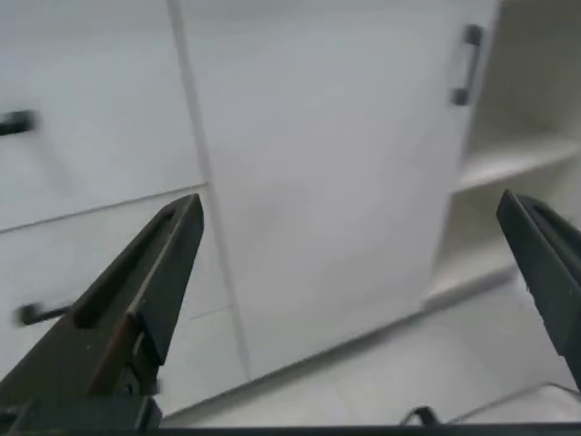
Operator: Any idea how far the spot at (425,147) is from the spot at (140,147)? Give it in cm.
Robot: 38.1 cm.
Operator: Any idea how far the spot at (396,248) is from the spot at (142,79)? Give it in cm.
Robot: 47.4 cm.
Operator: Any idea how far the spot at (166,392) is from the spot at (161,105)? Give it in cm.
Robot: 47.4 cm.
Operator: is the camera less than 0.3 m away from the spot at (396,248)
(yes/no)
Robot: No.
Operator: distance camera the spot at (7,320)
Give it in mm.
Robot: 469 mm.
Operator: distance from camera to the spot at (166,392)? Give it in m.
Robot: 0.652 m.
